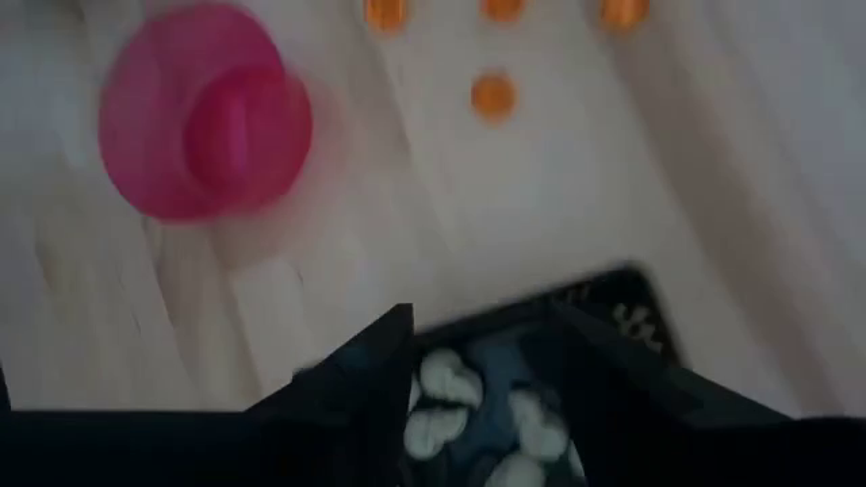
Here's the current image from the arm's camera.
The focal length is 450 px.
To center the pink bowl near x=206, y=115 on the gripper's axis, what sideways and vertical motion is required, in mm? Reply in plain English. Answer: The alignment correction needed for the pink bowl near x=206, y=115 in the gripper's own frame is 154 millimetres to the left and 35 millimetres up.
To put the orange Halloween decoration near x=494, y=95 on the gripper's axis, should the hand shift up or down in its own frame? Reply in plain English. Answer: For pointing at the orange Halloween decoration near x=494, y=95, the required vertical shift in the gripper frame is up.
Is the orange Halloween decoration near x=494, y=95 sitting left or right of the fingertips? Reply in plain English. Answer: In the photo, the orange Halloween decoration near x=494, y=95 is found to the right of the gripper.
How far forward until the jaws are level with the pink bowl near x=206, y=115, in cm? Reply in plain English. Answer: The approach depth from the fingertips to the pink bowl near x=206, y=115 is about 18.8 centimetres.
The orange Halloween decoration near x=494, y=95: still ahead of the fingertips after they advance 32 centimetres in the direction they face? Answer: No.
